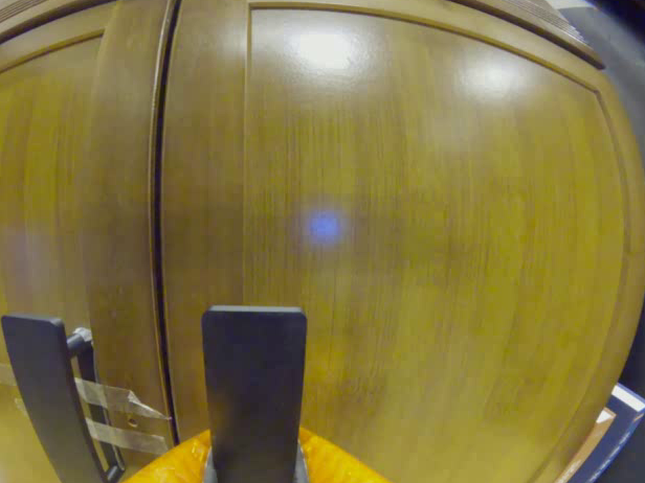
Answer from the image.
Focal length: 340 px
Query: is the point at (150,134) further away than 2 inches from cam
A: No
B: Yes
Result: B
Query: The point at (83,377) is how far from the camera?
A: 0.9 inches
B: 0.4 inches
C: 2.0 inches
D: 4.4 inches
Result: D
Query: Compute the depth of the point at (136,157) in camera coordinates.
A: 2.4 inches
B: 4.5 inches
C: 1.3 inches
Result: B
